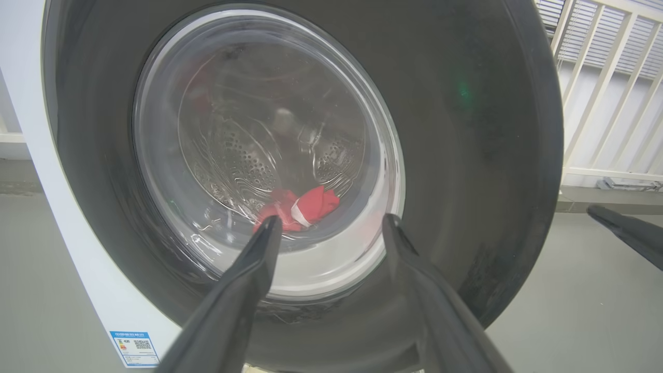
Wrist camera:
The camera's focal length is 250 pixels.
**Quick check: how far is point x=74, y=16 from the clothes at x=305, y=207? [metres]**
0.348

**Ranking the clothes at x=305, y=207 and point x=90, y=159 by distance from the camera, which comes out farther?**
clothes at x=305, y=207

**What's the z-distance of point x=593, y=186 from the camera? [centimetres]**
156.2

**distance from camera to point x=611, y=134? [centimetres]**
137.1

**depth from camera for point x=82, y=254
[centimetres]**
36.0

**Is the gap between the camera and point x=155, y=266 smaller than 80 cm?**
yes

